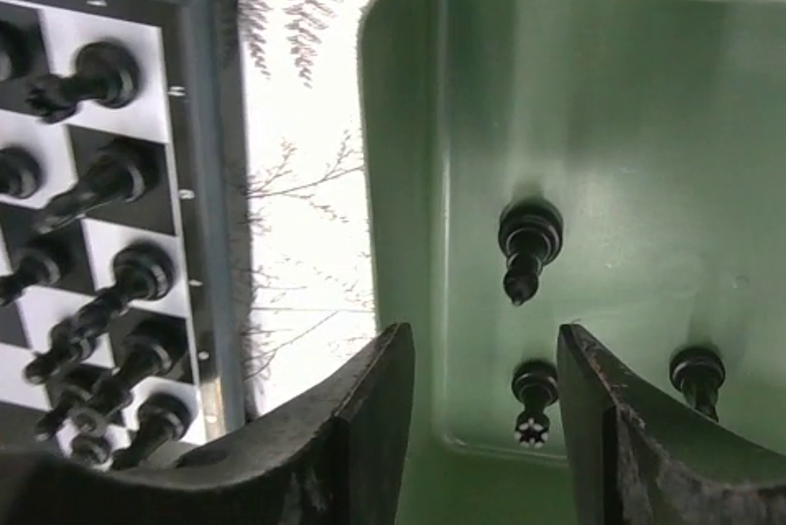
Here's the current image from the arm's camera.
If you ran np.fliplr on the photo, which side would the black pawn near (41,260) appear on, right or left?
(a) left
(b) right
b
Should a hand pushing the black chessman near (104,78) toward the gripper rest on its left side, camera's view?
(a) yes
(b) no
a
